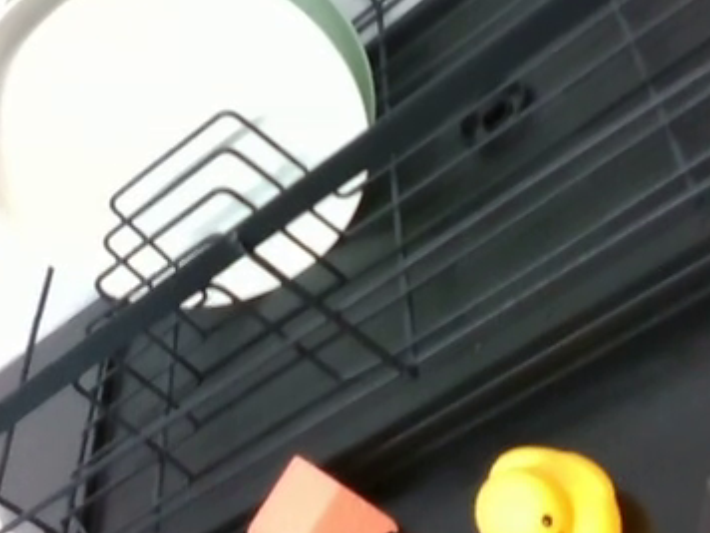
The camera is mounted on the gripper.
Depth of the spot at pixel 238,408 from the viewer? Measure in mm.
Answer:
583 mm.
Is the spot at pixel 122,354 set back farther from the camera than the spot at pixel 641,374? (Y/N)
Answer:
Y.
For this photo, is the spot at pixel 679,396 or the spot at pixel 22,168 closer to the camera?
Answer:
The spot at pixel 679,396.
